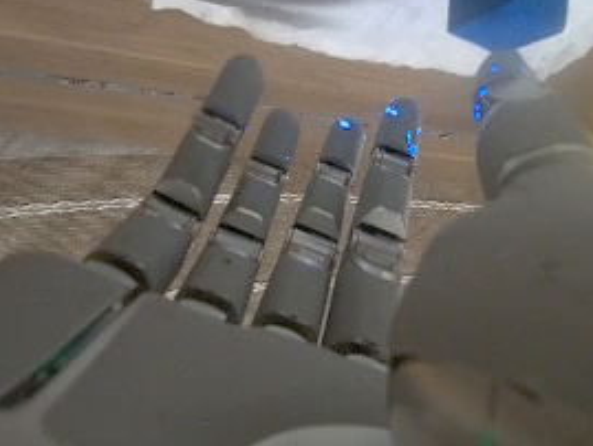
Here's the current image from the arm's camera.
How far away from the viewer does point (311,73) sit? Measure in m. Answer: About 0.290 m.
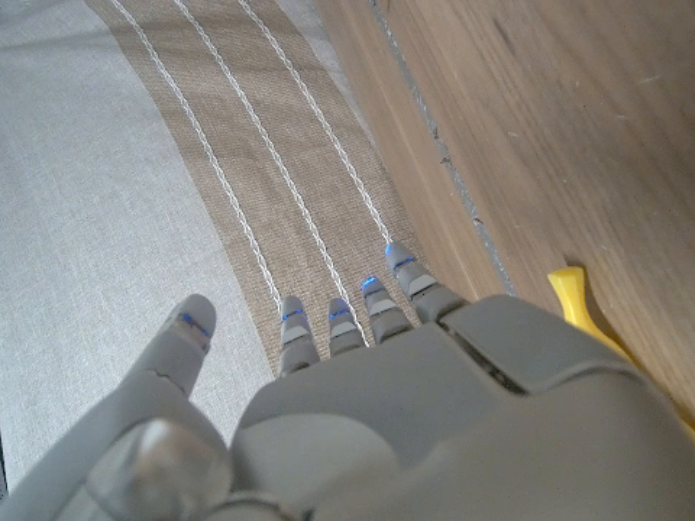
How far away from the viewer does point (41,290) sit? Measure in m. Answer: About 0.556 m.
